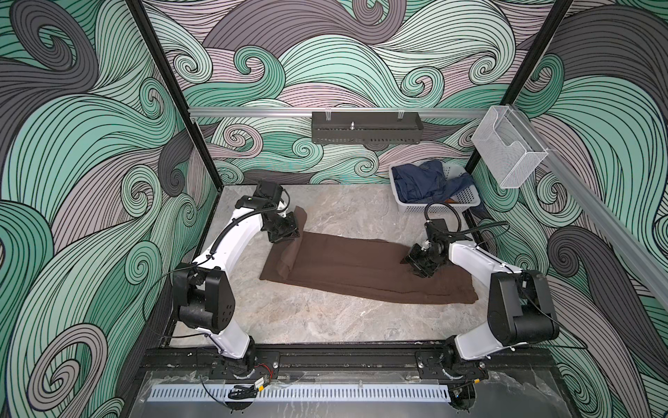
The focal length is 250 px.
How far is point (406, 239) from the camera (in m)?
1.048
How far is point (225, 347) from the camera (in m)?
0.576
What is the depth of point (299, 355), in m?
0.774
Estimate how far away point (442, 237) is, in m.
0.698
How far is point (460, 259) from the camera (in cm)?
62.5
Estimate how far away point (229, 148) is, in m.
1.137
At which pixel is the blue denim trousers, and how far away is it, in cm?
(424, 181), 114.9 cm
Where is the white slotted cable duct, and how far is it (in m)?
(397, 393), 0.707 m
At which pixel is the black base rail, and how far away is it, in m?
(183, 361), 0.757 m
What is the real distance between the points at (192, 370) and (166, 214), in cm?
50.3
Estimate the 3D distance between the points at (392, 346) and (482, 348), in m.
0.321
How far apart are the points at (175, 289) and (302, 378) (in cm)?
48.5
